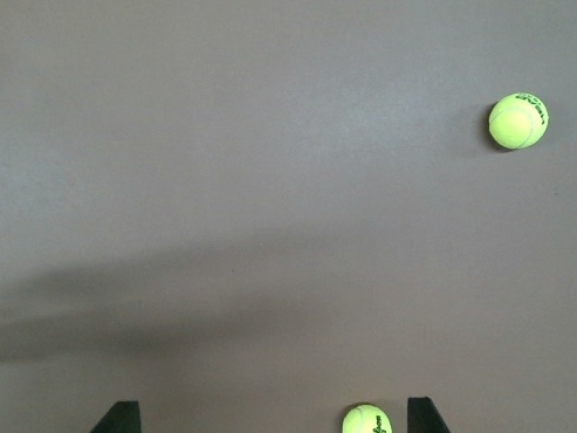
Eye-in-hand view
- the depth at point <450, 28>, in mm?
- about 576 millimetres
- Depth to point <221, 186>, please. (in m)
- about 0.614 metres
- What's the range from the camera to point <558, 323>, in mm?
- about 609 millimetres
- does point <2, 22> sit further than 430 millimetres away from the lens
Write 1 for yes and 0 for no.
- 1
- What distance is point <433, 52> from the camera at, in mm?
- about 580 millimetres
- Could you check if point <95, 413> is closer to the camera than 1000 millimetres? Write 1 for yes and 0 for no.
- 1
